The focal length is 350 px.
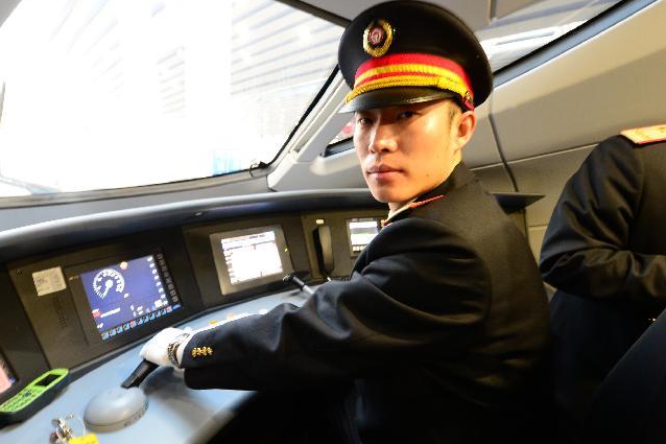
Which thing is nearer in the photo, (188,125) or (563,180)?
(188,125)

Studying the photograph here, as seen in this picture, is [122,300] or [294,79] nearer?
[122,300]

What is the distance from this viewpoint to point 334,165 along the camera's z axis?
2.63 meters

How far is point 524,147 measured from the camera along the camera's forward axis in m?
2.33

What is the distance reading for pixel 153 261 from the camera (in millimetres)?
1339

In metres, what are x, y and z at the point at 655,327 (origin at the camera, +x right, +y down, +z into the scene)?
(0.49, 0.16, 0.60)

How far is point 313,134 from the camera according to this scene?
2334 mm

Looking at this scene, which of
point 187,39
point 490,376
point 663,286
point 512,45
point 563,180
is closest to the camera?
point 490,376

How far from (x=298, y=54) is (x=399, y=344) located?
158 centimetres

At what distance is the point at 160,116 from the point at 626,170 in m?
1.97

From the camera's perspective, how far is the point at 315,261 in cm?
210

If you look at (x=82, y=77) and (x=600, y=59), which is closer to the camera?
(x=82, y=77)

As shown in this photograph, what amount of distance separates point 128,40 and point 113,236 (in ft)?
2.59

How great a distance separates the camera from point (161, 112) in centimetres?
171

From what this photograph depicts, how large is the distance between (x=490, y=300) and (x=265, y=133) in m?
2.03

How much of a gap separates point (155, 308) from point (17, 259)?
0.49 metres

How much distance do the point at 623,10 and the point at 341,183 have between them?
177 cm

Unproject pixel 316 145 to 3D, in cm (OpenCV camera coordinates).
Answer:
(-13, -52, 239)

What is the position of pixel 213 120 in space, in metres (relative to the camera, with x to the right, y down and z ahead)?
(-0.71, -0.59, 1.98)

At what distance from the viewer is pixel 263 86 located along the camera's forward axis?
1980mm

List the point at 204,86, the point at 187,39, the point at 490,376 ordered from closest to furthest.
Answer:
the point at 490,376
the point at 187,39
the point at 204,86

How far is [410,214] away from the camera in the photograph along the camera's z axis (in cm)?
83

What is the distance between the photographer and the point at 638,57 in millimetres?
1681
